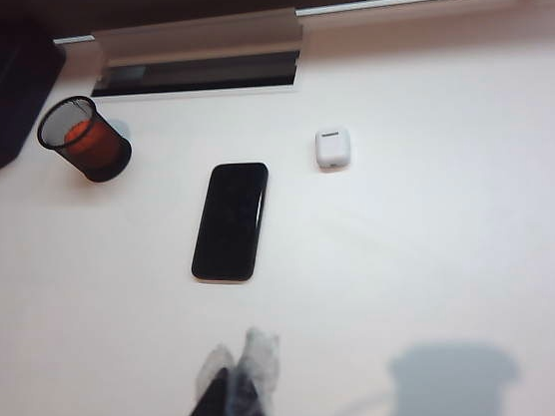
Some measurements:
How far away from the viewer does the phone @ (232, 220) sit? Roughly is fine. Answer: 58 cm
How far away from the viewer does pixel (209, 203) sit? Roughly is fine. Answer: 60 cm
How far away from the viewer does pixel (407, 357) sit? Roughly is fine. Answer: 46 cm
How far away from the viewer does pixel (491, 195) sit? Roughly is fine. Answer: 51 cm
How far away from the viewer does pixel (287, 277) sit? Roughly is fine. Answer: 54 cm
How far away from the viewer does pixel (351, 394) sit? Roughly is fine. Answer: 46 cm
